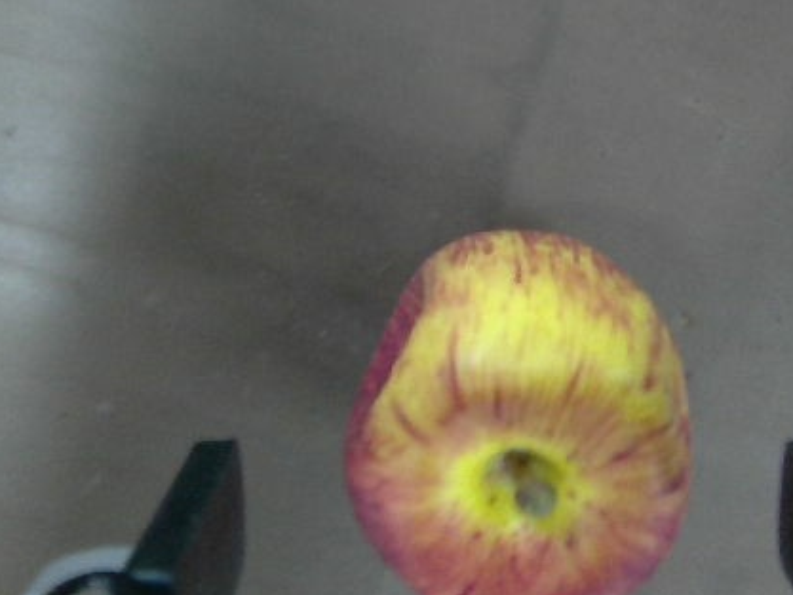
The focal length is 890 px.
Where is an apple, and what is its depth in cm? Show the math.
Location: (518, 434)
Edge pixels: (348, 430), (689, 430)
Size in pixels = 689 - 348 = 341 px
Physical size ≈ 5.7 cm
Depth = focal length · physical size / size in pixels = 890 · 5.7 / 341 = 14.9 cm
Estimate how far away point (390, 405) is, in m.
0.145
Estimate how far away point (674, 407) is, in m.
0.144
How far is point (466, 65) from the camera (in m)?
0.190
